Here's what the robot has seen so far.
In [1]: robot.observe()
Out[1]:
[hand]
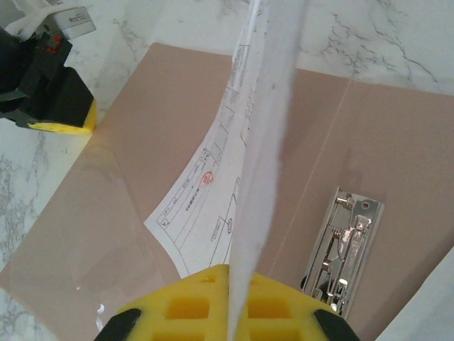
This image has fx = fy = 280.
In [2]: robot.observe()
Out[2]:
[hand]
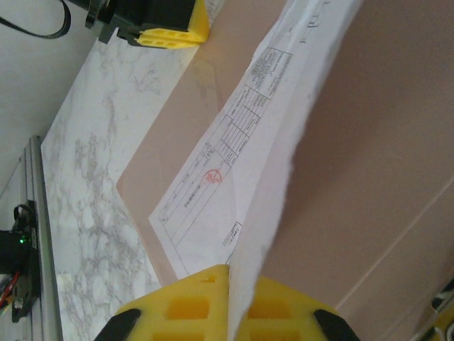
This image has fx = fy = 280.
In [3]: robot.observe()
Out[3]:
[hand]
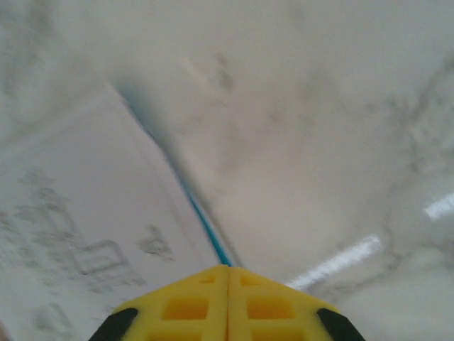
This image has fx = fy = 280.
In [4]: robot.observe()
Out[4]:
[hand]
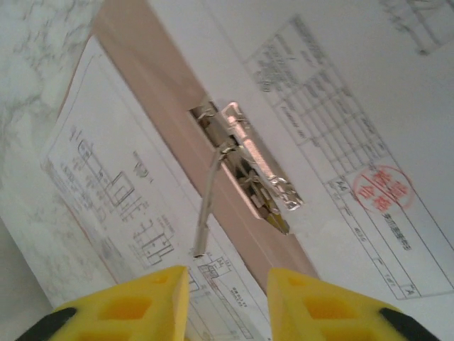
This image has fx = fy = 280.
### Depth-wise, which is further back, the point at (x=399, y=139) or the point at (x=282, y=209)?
The point at (x=282, y=209).

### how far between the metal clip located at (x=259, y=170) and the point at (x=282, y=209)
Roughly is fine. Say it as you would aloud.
Three centimetres.

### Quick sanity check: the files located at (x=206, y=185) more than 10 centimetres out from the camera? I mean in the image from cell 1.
Yes.

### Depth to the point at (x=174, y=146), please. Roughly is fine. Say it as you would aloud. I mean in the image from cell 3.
Fifteen centimetres.

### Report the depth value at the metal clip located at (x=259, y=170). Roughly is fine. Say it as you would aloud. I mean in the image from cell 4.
Seventeen centimetres.

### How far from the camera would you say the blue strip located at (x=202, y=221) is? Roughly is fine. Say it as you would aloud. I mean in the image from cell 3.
Sixteen centimetres.

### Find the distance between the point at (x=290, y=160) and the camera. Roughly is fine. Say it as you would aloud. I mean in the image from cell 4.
Sixteen centimetres.

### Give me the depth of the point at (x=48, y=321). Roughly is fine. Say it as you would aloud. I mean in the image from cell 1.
Twenty-four centimetres.

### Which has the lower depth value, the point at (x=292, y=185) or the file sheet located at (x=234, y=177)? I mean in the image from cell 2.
The point at (x=292, y=185).

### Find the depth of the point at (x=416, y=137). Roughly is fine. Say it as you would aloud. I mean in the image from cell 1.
Twenty-two centimetres.

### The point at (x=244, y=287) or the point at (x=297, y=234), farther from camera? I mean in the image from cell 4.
The point at (x=244, y=287).

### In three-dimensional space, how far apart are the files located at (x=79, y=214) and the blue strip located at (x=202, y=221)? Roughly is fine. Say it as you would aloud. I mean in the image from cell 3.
Nine centimetres.

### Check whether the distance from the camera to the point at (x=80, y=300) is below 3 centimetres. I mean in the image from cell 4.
No.

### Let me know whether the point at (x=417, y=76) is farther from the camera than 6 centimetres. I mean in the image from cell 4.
Yes.

